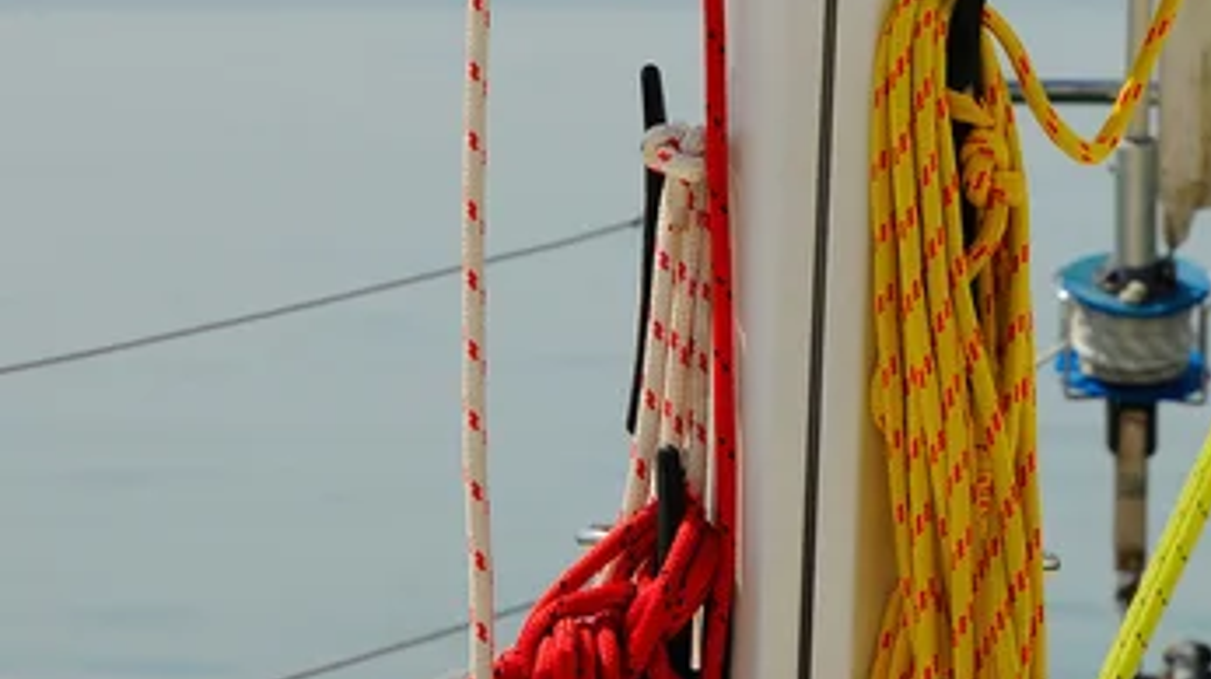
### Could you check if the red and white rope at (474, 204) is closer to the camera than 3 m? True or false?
true

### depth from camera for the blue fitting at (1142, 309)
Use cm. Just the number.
389.9

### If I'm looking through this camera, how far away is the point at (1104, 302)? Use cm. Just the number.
390.9

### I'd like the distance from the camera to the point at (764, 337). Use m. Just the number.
2.186

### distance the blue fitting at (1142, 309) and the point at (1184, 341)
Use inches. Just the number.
2.3

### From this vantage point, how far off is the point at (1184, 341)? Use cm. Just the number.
392.3

